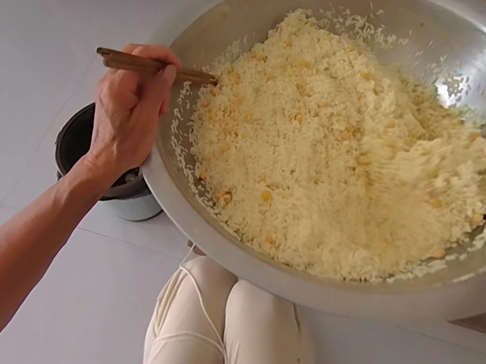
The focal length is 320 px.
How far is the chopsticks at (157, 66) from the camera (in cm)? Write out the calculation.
Edge pixels: (99, 54), (217, 83)
Real span ≈ 12.1 cm
Span in the image = √((217 − 99)² + (83 − 54)²) = 122 px
Distance from the camera = focal length × real span / span in the image = 320 × 12.1 / 122 = 31.7 cm
